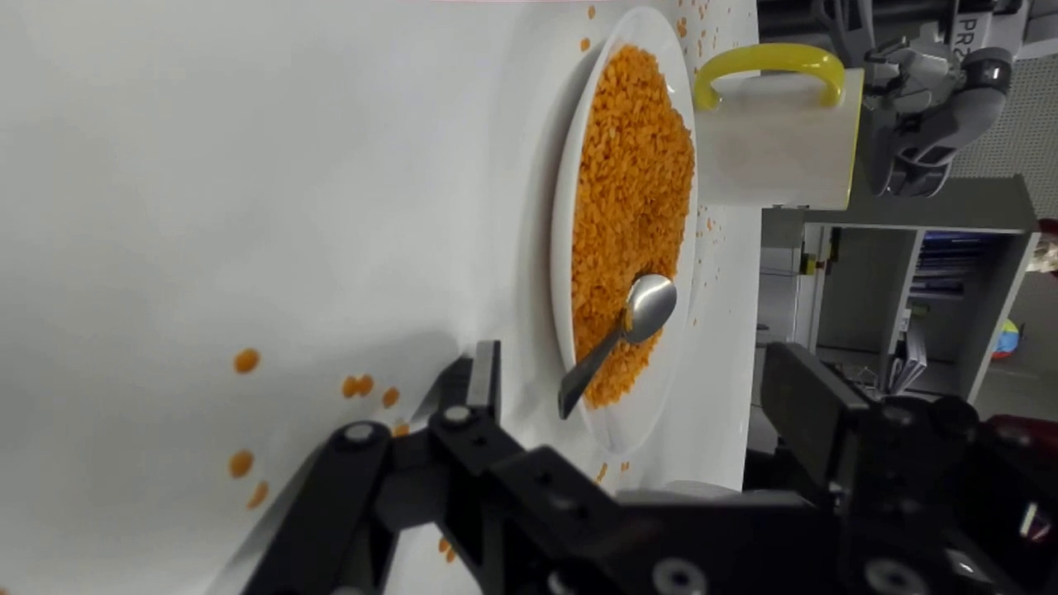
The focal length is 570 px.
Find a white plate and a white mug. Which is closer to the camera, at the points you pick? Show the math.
White plate: pixel (618, 422), depth ≈ 25.6 cm
White mug: pixel (777, 121), depth ≈ 31.7 cm
Depths: 25.6 < 31.7
Closer to the camera: white plate
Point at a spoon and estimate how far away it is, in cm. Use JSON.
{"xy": [648, 308], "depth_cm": 26.4}
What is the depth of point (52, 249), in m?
0.072
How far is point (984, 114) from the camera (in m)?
0.966
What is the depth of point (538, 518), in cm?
8.1
